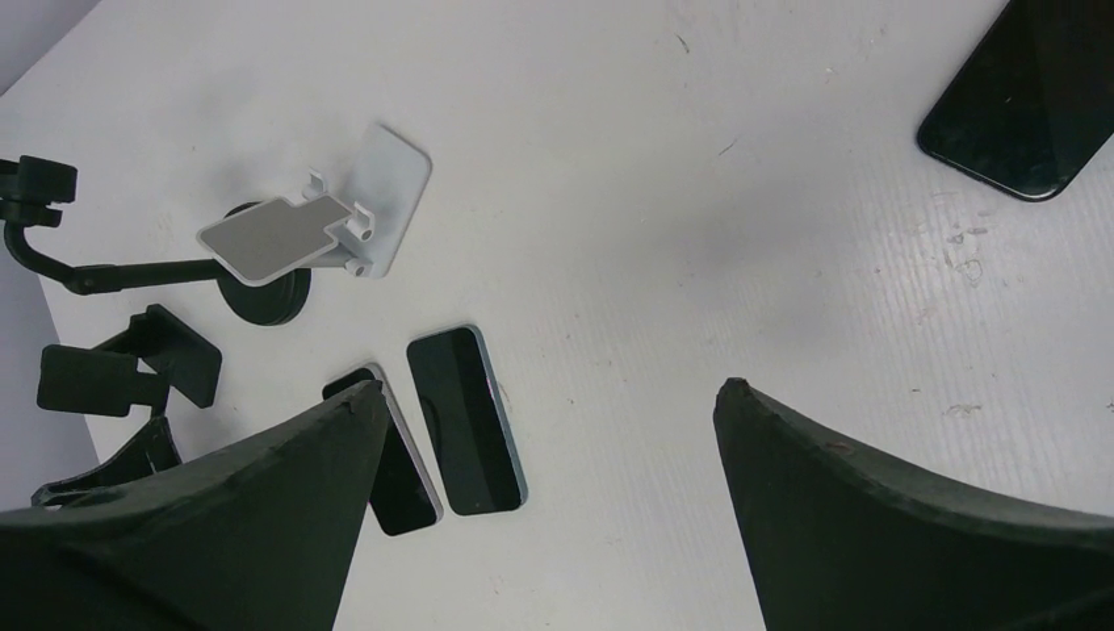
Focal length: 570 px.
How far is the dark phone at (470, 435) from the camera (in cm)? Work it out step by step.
True size ≈ 14.7 cm
Opposite edges: (441, 332), (492, 512)
Size in pixels = sqrt((492 - 441)^2 + (512 - 332)^2) = 187 px
Depth = focal length * true size / size in pixels = 570 * 14.7 / 187 = 44.8 cm
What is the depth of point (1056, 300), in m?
0.285
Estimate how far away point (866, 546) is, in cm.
7.8
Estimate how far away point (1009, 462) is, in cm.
30.5
